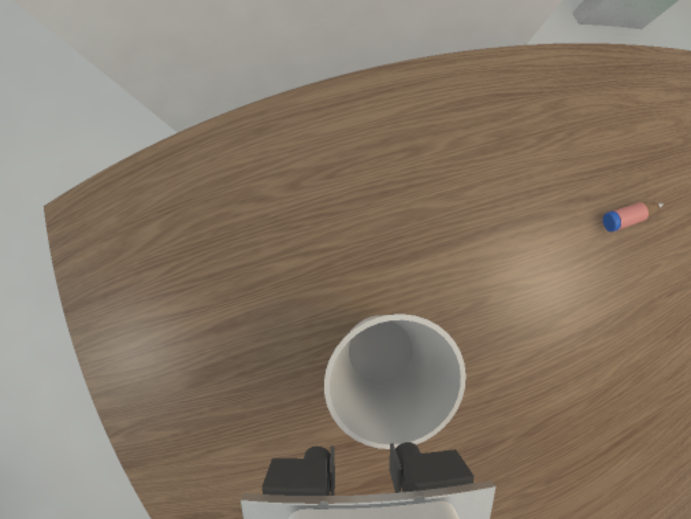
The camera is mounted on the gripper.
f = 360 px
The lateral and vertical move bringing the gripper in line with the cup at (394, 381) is 0.03 metres right and 0.01 metres up.
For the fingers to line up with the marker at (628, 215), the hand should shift 0.25 metres right.
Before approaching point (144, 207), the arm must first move 0.18 metres left and 0.15 metres up.
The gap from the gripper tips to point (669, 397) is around 0.39 metres.
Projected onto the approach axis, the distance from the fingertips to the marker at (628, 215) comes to 0.08 metres.
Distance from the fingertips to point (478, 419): 0.16 metres.
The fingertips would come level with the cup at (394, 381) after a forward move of 0.10 metres.
